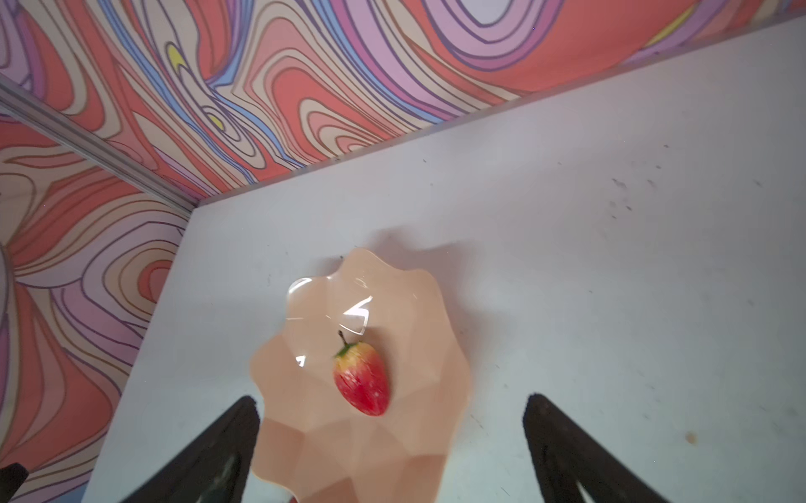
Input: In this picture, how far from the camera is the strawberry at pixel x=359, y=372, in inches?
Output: Roughly 11.6 in.
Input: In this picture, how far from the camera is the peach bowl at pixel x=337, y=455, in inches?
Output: Roughly 11.7 in.
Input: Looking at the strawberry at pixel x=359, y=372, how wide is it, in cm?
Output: The strawberry at pixel x=359, y=372: about 5.4 cm.
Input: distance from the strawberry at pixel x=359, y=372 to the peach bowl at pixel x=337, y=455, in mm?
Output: I'd say 85 mm.
